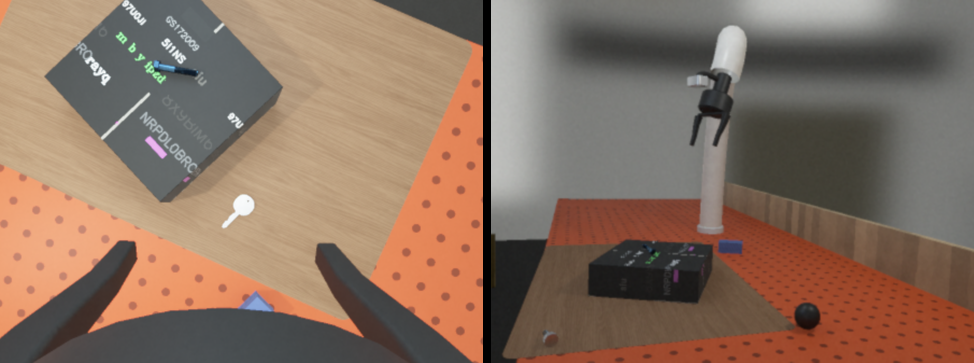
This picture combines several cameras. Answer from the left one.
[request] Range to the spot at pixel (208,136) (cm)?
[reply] 37.0 centimetres or so.
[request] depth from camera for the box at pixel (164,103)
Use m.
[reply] Around 0.371 metres.
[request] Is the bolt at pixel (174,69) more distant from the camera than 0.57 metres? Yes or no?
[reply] No
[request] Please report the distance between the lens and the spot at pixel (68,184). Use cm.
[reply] That's 41.9 centimetres.
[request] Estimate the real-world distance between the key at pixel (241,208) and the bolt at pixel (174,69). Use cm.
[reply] My estimate is 19.9 centimetres.
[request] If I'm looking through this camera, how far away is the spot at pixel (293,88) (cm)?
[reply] Roughly 44.3 centimetres from the viewpoint.
